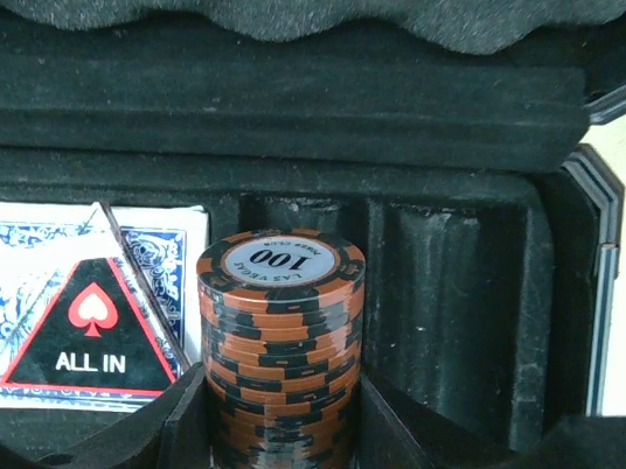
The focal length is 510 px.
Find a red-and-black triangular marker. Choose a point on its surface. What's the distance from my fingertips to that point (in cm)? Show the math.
Where the fingertips would meet: pixel (284, 369), depth ≈ 14.6 cm
Red-and-black triangular marker: pixel (89, 351), depth ≈ 15.2 cm
Ahead = object depth - fingertip depth = 15.2 - 14.6 = 0.6 cm
Right of the fingertips ≈ -5.9 cm
Down from the fingertips ≈ -0.4 cm
Straight-line distance = √(ahead² + right² + down²) = √(0.6² + (-5.9)² + (-0.4)²) = 5.9 cm
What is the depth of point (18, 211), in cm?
15.4
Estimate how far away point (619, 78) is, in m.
0.124
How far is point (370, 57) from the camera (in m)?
0.131
